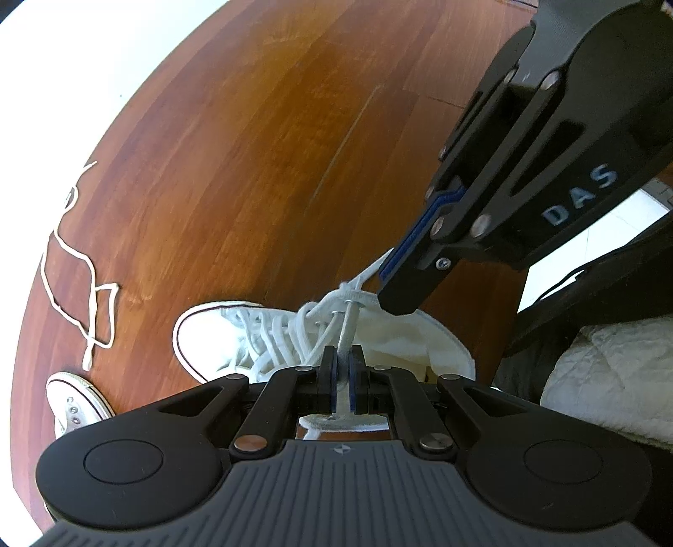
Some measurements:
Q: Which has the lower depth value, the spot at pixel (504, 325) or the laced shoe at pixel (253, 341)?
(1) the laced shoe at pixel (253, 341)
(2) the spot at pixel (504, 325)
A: 1
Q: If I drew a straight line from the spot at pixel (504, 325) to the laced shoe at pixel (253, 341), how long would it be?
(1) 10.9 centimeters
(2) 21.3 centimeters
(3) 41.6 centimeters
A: 2
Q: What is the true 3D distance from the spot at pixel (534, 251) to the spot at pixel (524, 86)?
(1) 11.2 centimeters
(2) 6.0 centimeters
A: 2
